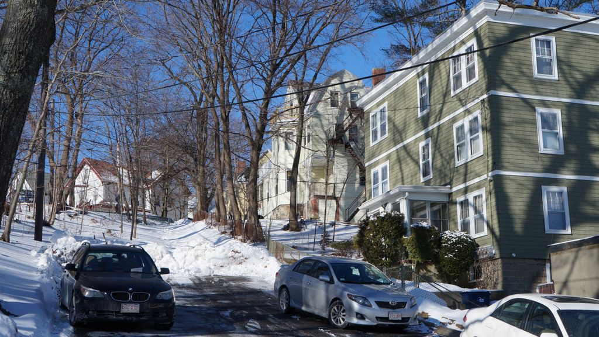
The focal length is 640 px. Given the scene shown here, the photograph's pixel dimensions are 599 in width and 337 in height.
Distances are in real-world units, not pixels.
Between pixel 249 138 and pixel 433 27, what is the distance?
675 inches

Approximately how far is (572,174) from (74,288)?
20226 millimetres

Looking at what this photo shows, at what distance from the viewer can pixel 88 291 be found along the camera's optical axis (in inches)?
464

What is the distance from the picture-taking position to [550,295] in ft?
33.0

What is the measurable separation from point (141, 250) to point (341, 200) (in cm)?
3615

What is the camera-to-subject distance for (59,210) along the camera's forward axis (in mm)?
45188

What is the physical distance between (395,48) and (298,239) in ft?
61.7

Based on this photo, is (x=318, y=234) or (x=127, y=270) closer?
(x=127, y=270)

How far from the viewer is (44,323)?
11477 millimetres

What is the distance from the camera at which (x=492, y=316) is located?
33.8ft

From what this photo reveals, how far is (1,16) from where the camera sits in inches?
731

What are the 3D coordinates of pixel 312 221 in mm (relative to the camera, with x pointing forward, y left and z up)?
(44500, -917, -3687)

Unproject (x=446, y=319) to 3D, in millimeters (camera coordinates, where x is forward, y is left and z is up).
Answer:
(15695, -3614, -3715)

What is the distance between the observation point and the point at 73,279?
1255 centimetres

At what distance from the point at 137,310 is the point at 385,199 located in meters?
18.9

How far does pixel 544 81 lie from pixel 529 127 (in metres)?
2.13

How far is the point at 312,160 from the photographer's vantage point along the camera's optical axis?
50.1m

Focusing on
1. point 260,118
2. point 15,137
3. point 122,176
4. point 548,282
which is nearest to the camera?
point 15,137

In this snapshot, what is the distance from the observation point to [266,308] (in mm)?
16609

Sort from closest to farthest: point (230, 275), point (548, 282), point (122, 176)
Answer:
point (548, 282)
point (230, 275)
point (122, 176)

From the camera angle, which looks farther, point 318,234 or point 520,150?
point 318,234

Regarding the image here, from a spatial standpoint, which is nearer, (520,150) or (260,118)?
(520,150)

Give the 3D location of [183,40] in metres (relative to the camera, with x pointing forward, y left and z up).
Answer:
(35.81, 6.48, 7.16)
